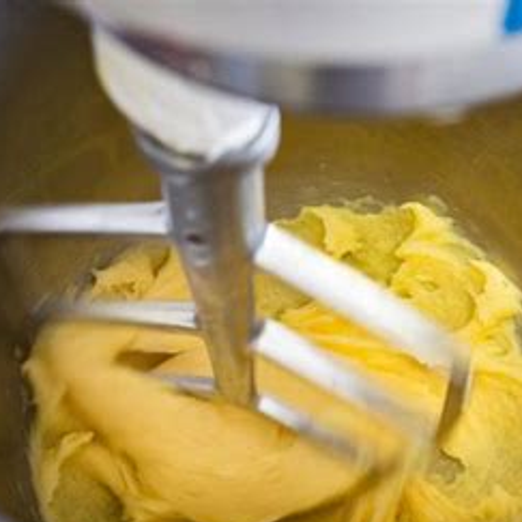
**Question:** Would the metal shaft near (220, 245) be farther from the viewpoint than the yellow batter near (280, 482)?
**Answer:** no

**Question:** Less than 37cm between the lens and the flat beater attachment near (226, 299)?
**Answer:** no

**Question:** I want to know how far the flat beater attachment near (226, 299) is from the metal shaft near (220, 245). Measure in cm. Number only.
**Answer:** 3.7

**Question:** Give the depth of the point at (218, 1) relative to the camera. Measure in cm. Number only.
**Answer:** 42.9

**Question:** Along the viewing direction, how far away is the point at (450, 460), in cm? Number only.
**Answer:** 79.6

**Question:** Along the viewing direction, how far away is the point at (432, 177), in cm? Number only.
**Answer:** 83.0

